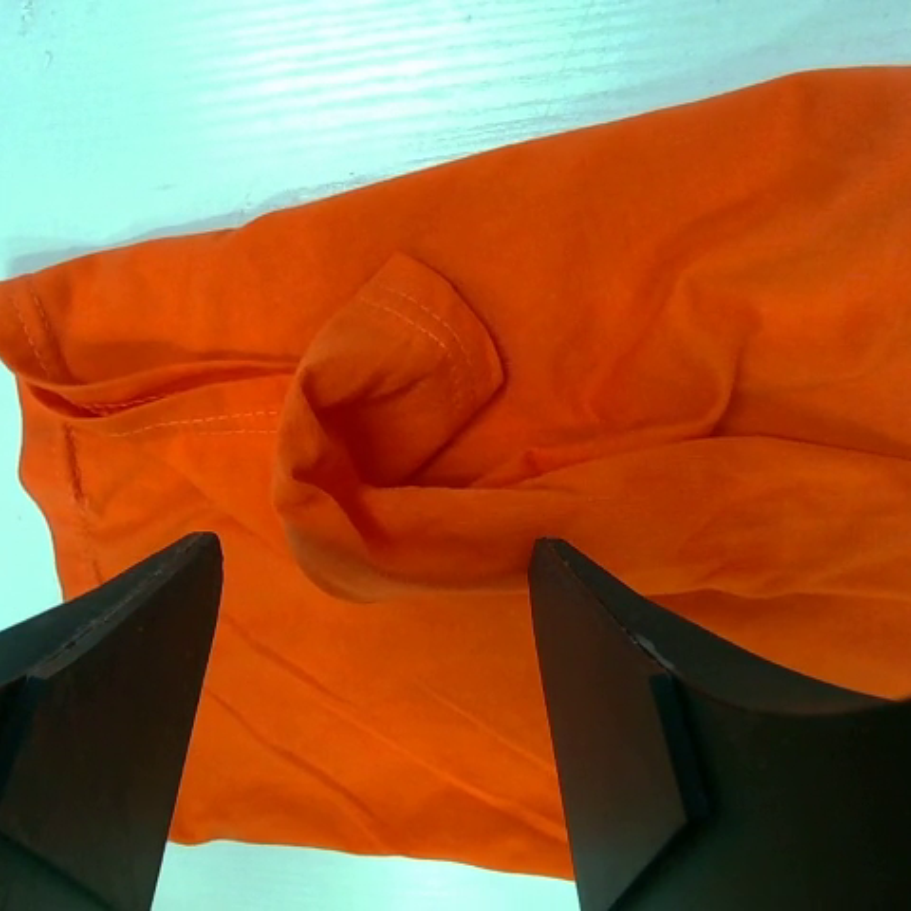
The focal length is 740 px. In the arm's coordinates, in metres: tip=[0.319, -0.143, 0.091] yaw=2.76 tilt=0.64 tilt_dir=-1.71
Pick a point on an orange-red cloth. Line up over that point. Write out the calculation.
Orange-red cloth: pixel (695, 342)
Spot straight below the gripper: (400, 502)
Error right in the image ≈ 0.070 m
Error up in the image ≈ 0.038 m
Image right, in the arm's axes = (cos(yaw), sin(yaw)) = (cos(2.76), sin(2.76)) = (-0.928, 0.372)
Image up, in the arm's axes = (-sin(yaw), cos(yaw)) = (-0.372, -0.928)
Move = error right * image right + error up * image up = 0.070 * (-0.928, 0.372) + 0.038 * (-0.372, -0.928) = (-0.079, -0.009) m
New position = tip + move = (0.319, -0.143) + (-0.079, -0.009) = (0.240, -0.152) m
Distance to move = sqrt((-0.079)^2 + (-0.009)^2) = 0.080 m
Lined up to begin with (within 0.02 m)? 0.080 >= 0.02, so no
